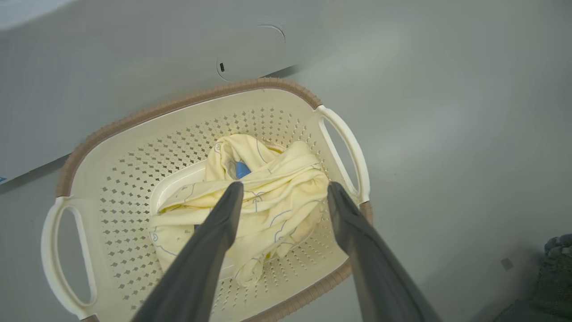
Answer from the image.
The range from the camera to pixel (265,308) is 20.1 centimeters.
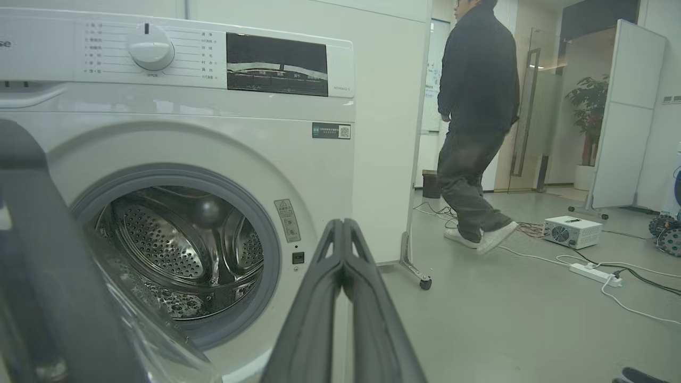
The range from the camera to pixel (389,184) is 125.4 centimeters.
